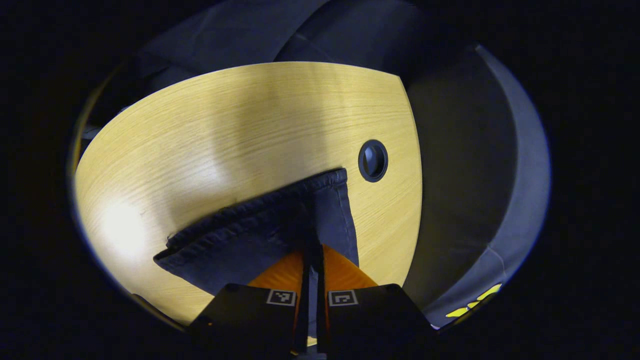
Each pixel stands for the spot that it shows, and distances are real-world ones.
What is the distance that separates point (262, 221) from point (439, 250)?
0.37 meters

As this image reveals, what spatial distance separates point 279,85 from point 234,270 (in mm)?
192

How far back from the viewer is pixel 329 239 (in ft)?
0.51

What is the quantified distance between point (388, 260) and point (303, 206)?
0.25 meters

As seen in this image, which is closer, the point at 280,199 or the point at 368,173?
the point at 280,199

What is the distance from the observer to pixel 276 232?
0.12 meters

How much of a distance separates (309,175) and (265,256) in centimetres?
9.3

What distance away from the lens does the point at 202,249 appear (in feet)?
0.30

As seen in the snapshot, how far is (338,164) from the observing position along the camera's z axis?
0.16 m

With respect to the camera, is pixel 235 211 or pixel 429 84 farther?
pixel 429 84

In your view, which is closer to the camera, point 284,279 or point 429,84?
point 284,279

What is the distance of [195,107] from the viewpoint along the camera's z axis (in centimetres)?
8.6

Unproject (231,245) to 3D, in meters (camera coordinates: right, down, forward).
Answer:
(-0.068, 0.056, 0.103)

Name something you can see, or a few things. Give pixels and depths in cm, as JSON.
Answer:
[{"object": "wooden table", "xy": [200, 135], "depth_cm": 9.5}]

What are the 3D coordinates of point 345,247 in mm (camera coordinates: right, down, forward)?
(32, 87, 173)

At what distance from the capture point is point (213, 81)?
0.290ft

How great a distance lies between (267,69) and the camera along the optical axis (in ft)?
0.36

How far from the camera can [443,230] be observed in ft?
0.78
